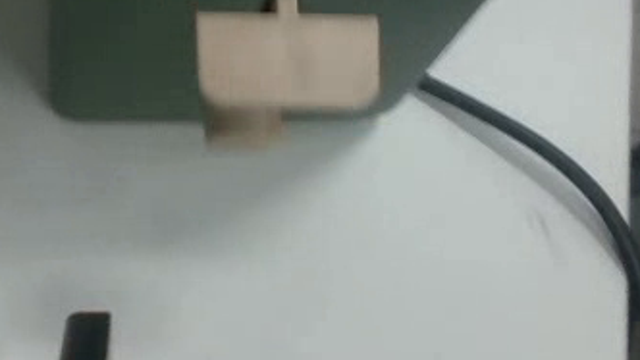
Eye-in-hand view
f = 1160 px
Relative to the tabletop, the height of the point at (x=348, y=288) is 0 mm.
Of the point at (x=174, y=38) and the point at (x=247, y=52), the point at (x=174, y=38) is lower.
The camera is 446 mm above the tabletop.
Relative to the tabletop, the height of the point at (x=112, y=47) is 97 mm.
